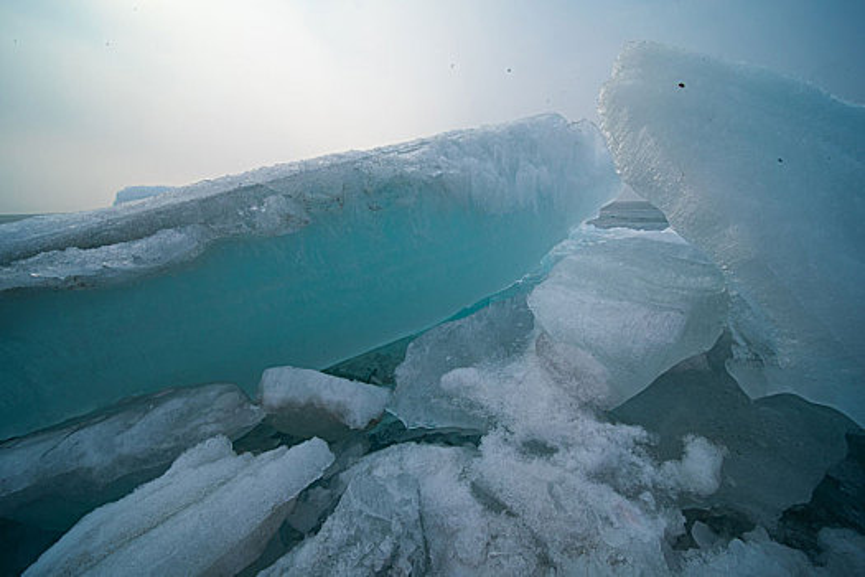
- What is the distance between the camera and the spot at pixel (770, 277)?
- 834 millimetres
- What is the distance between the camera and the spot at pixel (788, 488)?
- 739 millimetres
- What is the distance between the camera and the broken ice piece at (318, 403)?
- 950 millimetres
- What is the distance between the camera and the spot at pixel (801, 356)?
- 834 millimetres
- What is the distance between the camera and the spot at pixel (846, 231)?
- 822 millimetres
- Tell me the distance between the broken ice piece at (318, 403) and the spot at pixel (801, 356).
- 1087 millimetres
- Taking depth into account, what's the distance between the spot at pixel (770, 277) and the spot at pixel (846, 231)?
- 179 millimetres
